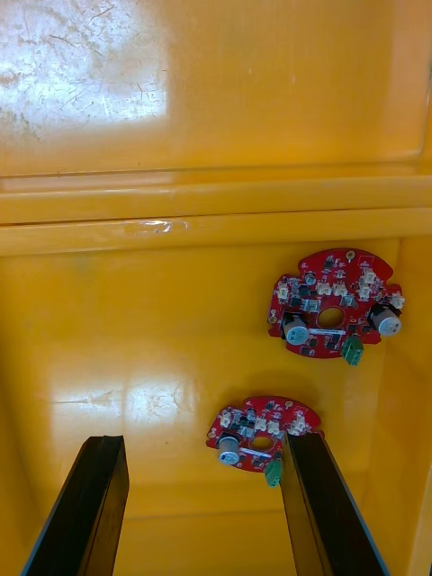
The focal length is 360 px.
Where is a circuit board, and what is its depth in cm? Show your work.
Location: (351, 284)
Edge pixels: (271, 323), (386, 284)
Apparent span = √((386 − 271)² + (323 − 284)²) = 121 px
Physical span ≈ 8.4 cm
Depth = focal length × physical span / apparent span = 360 × 8.4 / 121 = 25.0 cm
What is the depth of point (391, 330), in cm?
24.0
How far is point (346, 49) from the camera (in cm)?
20.7
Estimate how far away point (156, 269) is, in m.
0.247
